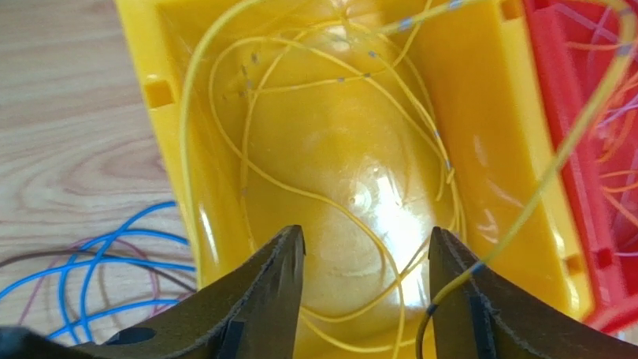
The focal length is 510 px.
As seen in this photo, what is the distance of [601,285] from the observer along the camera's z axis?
0.164 meters

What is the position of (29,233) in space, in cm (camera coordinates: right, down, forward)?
(-12.0, 2.3, 22.4)

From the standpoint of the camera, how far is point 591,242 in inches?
6.42

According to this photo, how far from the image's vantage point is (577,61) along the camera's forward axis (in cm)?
23.8

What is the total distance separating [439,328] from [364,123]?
124 millimetres

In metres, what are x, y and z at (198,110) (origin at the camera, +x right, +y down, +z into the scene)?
(-0.037, -0.021, 0.163)

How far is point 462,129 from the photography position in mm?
210

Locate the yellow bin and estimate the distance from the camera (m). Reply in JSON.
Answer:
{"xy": [139, 32], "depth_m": 0.147}

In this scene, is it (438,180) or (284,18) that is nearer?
(284,18)

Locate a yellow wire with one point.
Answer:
[578,135]

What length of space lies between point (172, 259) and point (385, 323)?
10.0 centimetres

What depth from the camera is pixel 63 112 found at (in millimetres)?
223

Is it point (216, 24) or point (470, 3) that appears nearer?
point (216, 24)

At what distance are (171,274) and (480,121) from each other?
146 mm

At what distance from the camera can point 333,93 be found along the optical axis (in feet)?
0.753

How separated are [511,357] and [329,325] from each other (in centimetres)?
17.4

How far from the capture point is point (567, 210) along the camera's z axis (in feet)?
0.539

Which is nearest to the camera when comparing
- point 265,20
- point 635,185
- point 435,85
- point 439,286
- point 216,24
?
point 439,286

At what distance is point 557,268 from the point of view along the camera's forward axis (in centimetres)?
16.7
